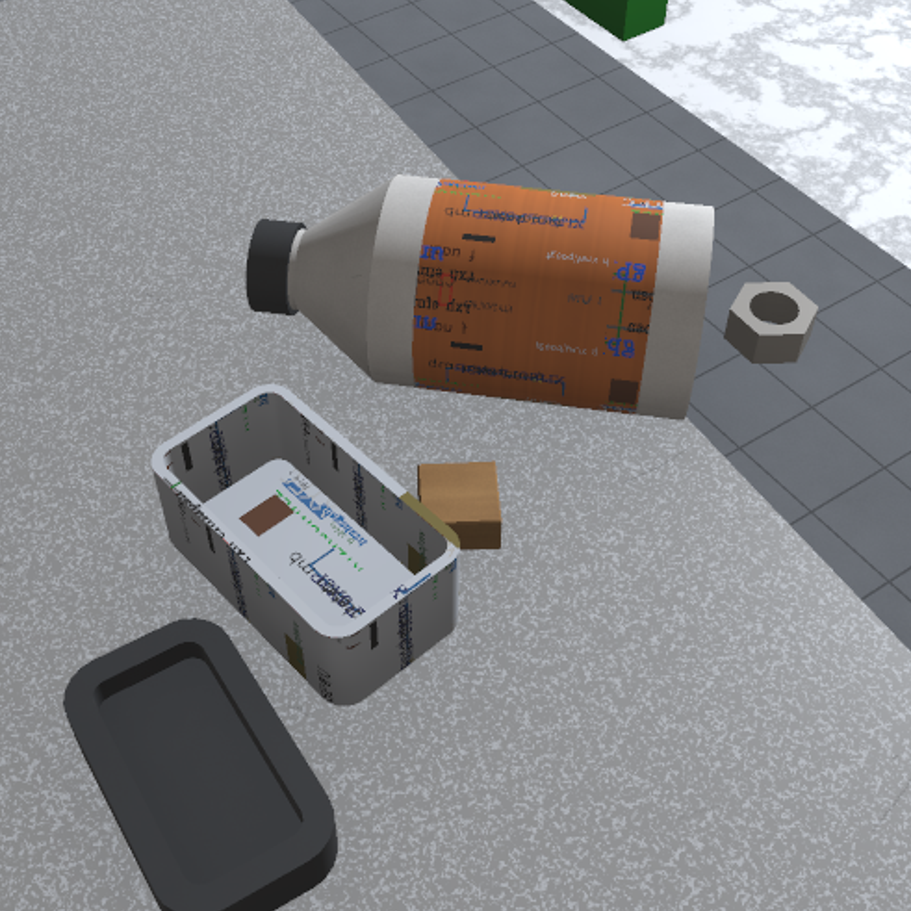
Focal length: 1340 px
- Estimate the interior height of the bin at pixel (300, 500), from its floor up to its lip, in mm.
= 30
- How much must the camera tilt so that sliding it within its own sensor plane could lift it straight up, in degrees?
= 49
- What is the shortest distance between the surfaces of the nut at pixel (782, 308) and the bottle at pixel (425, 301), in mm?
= 12
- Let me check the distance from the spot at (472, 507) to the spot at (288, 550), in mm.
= 56
